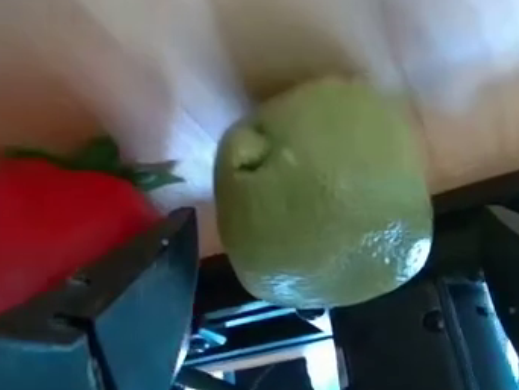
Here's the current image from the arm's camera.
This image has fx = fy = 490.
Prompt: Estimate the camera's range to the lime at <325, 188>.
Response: About 0.089 meters.

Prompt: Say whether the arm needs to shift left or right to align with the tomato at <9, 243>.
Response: Left.

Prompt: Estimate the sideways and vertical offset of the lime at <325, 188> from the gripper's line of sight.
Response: Left by 0.004 meters; up by 0.018 meters.

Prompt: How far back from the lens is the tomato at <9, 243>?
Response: About 0.095 meters.

